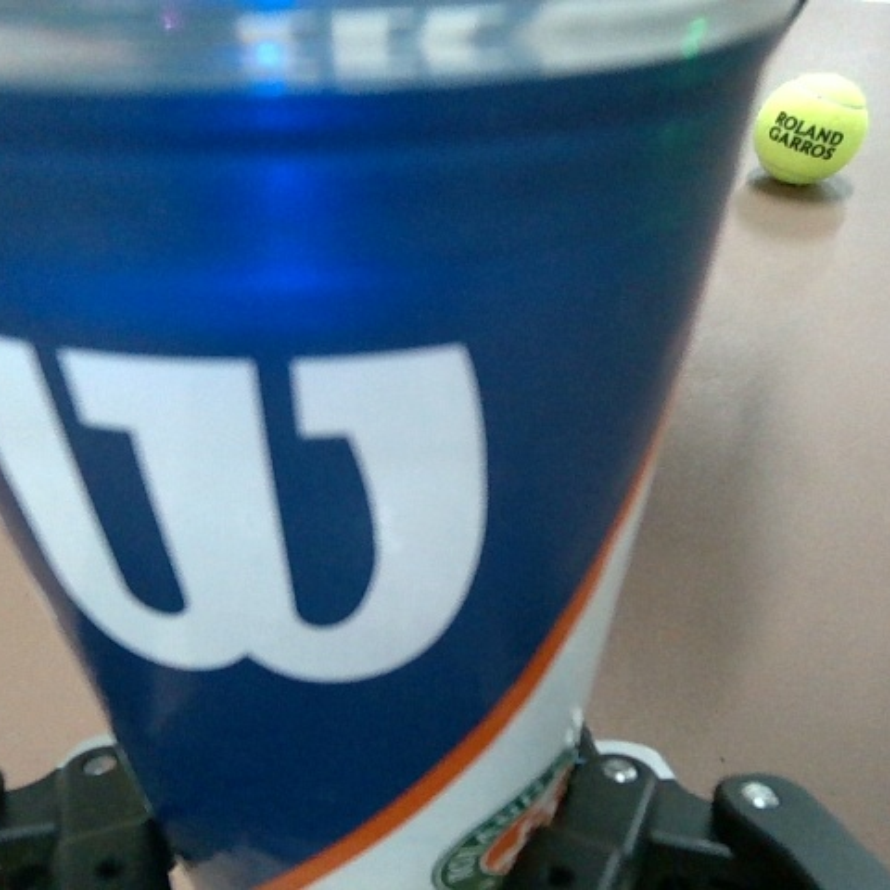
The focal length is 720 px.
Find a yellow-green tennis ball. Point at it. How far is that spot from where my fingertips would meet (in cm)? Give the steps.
Where the fingertips would meet: pixel (381, 724), depth ≈ 16.4 cm
Yellow-green tennis ball: pixel (811, 125), depth ≈ 44.6 cm
Forward = object depth − fingertip depth = 44.6 − 16.4 = 28.2 cm
Right of the fingertips ≈ 25.1 cm
Down from the fingertips ≈ -26.8 cm
Distance = √(forward² + right² + down²) = √(28.2² + 25.1² + (-26.8)²) = 46.3 cm
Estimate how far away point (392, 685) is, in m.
0.080
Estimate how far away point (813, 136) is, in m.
0.449
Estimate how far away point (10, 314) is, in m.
0.065
